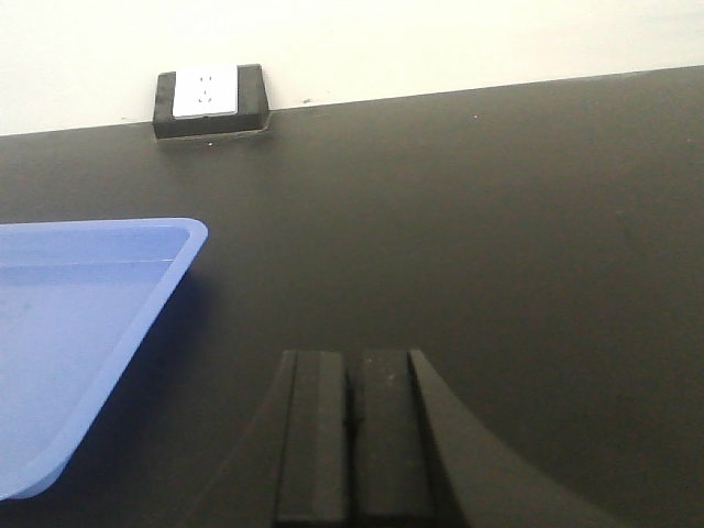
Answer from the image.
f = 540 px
Query: point (662, 493) further from lens than point (197, 304)
(Y/N)
Result: N
Query: Is point (344, 449) further back in the scene than the blue tray @ (65, 319)? (Y/N)
Result: N
Query: I need to know if point (558, 425) is closer than 20 inches to the camera. (Y/N)
Result: Y
Query: Determine the distance from point (558, 425) to the blue tray @ (65, 319). Round it. Spell it out.
Result: thirteen inches
Query: Quick one: depth of point (650, 61)? Round it. Spell it out.
Result: thirty-one inches
Query: Tell me how far into the scene point (186, 400) sits, measured from the camera. Round it. Spell it out.
Result: twelve inches
Query: Please report the distance between the lens and point (382, 260). Round it. Spell it out.
Result: seventeen inches
